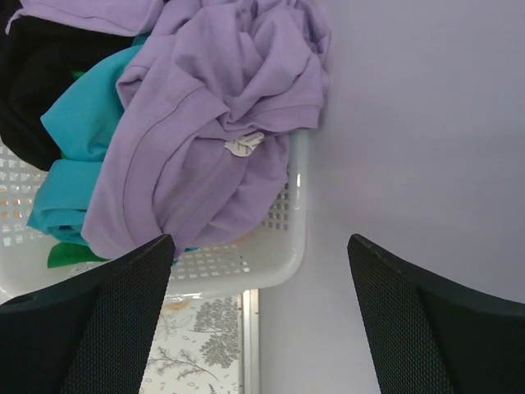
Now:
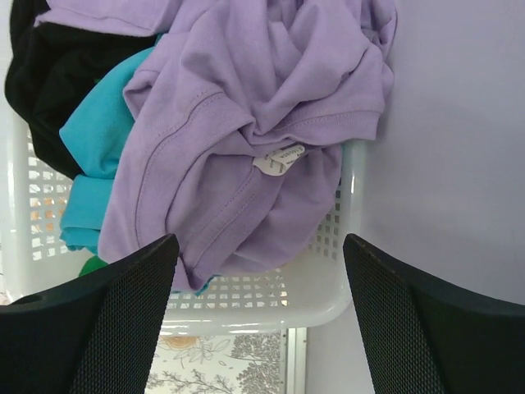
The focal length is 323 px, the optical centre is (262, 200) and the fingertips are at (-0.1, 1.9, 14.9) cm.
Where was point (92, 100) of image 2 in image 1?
[78, 90]
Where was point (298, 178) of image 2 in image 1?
[258, 160]
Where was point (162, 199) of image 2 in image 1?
[149, 177]
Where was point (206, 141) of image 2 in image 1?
[192, 126]
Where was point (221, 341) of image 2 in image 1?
[184, 318]
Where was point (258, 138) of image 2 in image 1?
[230, 125]
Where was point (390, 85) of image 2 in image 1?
[326, 86]
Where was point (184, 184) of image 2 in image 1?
[171, 163]
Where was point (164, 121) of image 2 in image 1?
[154, 109]
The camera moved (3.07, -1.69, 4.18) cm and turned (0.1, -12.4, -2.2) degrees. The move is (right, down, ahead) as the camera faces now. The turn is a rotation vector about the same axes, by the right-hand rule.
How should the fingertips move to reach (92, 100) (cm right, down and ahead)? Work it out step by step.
In image 1: (78, 90)
Lens distortion: small
Corrected for the turn = (78, 90) rotated by (-0.1, 12.4, 2.2) degrees = (165, 95)
Parallax in x = 165 - 92 = 73 px
Pixels from centre = 165 - 262 = -97 px
Depth = (focal length × move right - pixels from centre × move ahead) / parallax = (323 × 3.07 - (-97) × 4.18) / 73 = (991.61 - (-405.46)) / 73 = 1397.07 / 73 = 19.1 cm
Right of the camera = (x - centre x) × depth / focal length = (92 - 262) × 19.1 / 323 = -10.1 cm
Down from the camera = (y - centre y) × depth / focal length = (100 - 200) × 19.1 / 323 = -5.9 cm
From the fingertips = (right, down, depth) - fingertips = (-10.1, -5.9, 19.1) - (-0.1, 1.9, 14.9) = (-10.0, -7.8, 4.2) cm
Would the fingertips close on that exact spot? no
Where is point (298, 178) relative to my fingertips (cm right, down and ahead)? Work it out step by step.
In image 1: (258, 160)
Lens distortion: small
Corrected for the turn = (258, 160) rotated by (-0.1, 12.4, 2.2) degrees = (330, 161)
Parallax in x = 330 - 298 = 32 px
Pixels from centre = 330 - 262 = 68 px
Depth = (focal length × move right - pixels from centre × move ahead) / parallax = (323 × 3.07 - 68 × 4.18) / 32 = (991.61 - 284.24) / 32 = 707.37 / 32 = 22.1 cm
Right of the camera = (x - centre x) × depth / focal length = (298 - 262) × 22.1 / 323 = 2.5 cm
Down from the camera = (y - centre y) × depth / focal length = (178 - 200) × 22.1 / 323 = -1.5 cm
From the fingertips = (right, down, depth) - fingertips = (2.5, -1.5, 22.1) - (-0.1, 1.9, 14.9) = (2.6, -3.4, 7.2) cm
Would the fingertips close on that exact spot? no
